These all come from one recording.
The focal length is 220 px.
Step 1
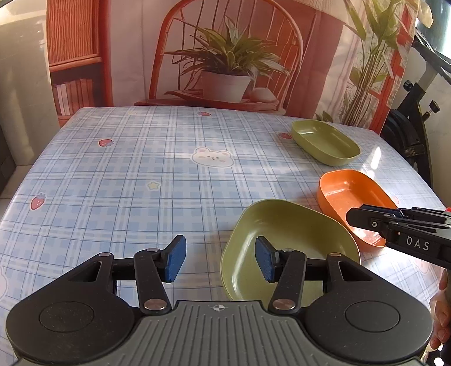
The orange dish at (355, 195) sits 0.336 m from the camera.
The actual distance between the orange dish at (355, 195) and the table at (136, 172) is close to 0.362 m.
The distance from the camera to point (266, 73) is 0.580 m.
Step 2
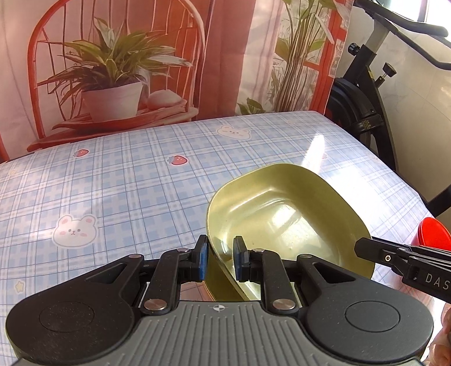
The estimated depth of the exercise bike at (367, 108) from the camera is 0.676 m.
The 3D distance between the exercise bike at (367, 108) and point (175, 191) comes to 0.782 m.
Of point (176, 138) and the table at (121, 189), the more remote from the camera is point (176, 138).
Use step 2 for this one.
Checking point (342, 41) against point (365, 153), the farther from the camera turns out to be point (342, 41).
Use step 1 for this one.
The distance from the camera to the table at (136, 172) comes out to 0.301 m.
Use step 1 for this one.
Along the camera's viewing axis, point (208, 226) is 0.252 m out.
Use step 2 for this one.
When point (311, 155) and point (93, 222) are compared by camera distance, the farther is point (311, 155).
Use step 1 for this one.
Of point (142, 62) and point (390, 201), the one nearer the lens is point (390, 201).
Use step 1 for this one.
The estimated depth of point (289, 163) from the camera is 0.380 m.
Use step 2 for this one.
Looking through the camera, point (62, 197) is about 0.258 m away.
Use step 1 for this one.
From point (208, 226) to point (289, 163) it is 0.203 m.
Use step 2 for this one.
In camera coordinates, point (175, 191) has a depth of 0.298 m.
